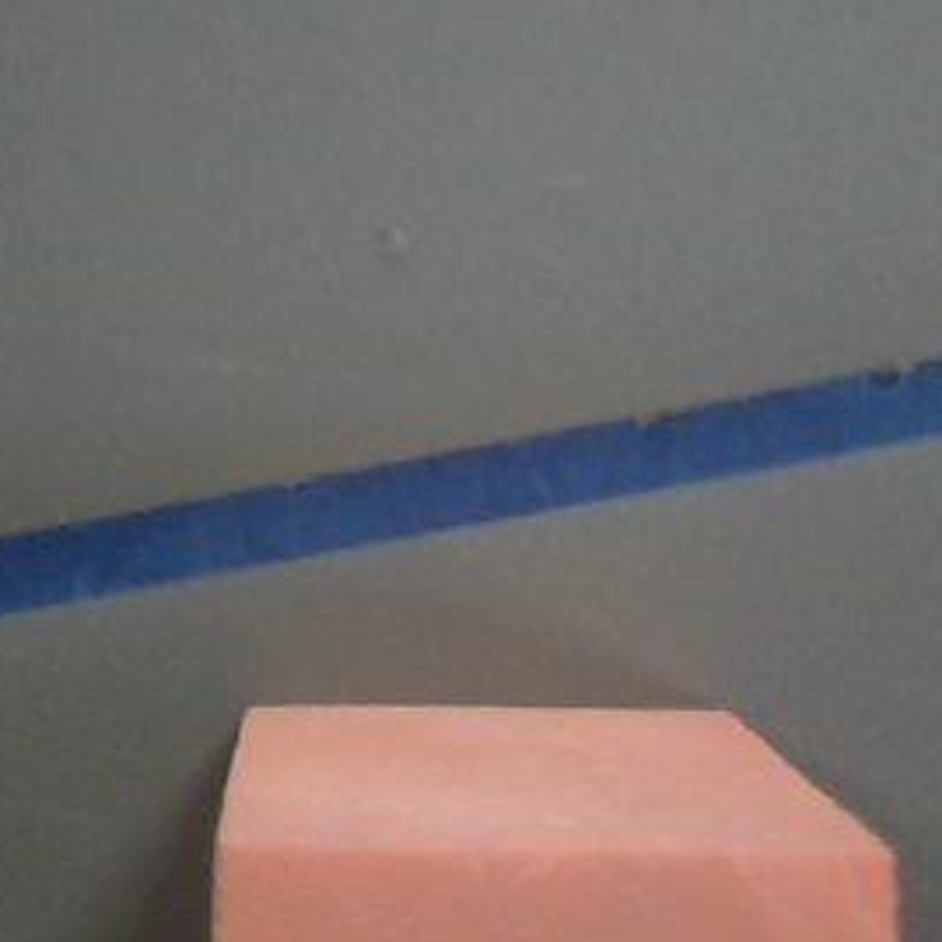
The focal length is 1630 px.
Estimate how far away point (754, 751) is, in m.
0.19
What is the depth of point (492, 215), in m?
0.21
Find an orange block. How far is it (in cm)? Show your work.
Pixel: (467, 894)
Endpoints: (215, 896), (894, 896)
Apparent span = 894 - 215 = 679 px
Real span ≈ 6.1 cm
Distance = focal length * real span / apparent span = 1630 * 6.1 / 679 = 14.6 cm
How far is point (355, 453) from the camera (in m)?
0.21
